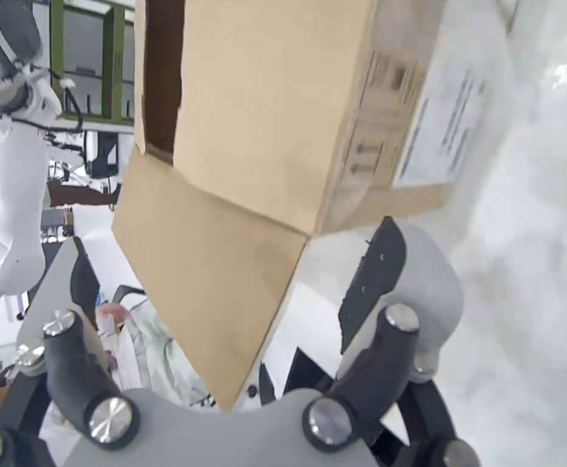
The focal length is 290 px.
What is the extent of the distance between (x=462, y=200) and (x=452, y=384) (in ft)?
0.523

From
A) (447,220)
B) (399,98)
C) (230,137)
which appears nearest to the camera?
(399,98)

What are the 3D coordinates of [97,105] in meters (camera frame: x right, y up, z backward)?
(-1.208, 0.836, -1.646)

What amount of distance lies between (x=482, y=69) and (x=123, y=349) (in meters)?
1.090

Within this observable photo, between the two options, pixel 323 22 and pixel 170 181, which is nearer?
pixel 323 22

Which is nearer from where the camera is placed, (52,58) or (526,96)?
(526,96)

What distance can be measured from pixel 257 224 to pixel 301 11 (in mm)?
109

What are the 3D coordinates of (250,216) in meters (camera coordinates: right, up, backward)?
(-0.022, 0.011, -0.179)

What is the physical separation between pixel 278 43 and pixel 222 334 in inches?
6.65

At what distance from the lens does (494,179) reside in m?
0.227

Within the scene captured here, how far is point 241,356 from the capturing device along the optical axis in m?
0.171

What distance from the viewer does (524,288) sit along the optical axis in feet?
0.732

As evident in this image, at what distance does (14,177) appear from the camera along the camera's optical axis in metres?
0.371

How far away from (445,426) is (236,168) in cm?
14.3

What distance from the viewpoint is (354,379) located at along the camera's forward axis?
0.230 feet

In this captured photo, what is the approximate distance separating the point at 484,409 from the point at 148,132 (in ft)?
1.411

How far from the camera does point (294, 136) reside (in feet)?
0.449

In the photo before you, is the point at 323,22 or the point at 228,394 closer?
the point at 323,22

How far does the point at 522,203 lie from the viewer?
21.7 cm

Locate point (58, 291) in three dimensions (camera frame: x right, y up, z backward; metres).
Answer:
(-0.071, -0.019, -0.080)

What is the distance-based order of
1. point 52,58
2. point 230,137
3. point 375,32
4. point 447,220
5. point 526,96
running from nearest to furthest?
point 375,32 < point 230,137 < point 526,96 < point 447,220 < point 52,58

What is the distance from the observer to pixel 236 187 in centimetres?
17.1

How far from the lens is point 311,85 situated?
0.412 feet
